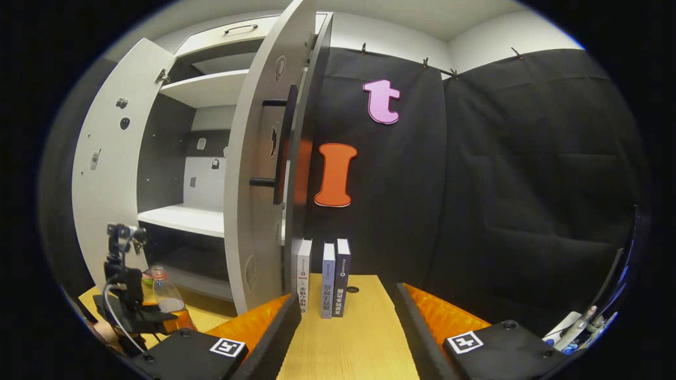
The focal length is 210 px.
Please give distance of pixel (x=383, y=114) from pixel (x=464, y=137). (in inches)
About 17.7in.
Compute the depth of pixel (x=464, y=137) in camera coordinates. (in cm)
About 91.0cm.
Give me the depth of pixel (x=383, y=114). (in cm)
About 95.7cm.
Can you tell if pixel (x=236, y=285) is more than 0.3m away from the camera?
No.
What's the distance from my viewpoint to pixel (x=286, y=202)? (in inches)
About 17.3in.
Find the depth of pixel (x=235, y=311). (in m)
About 0.528m.
